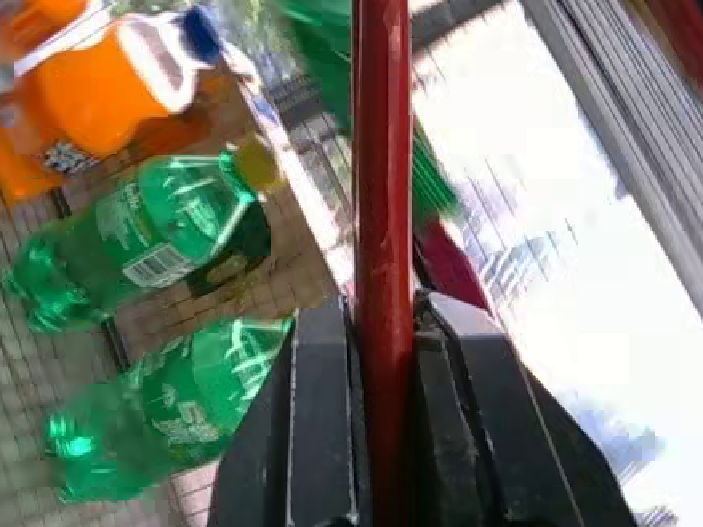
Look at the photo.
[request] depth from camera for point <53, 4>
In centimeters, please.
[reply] 34.3
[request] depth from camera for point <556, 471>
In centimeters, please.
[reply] 6.4
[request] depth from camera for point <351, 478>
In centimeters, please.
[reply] 6.1
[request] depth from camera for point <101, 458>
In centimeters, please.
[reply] 29.0
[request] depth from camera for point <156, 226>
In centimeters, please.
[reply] 30.1
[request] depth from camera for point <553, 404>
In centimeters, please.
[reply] 7.1
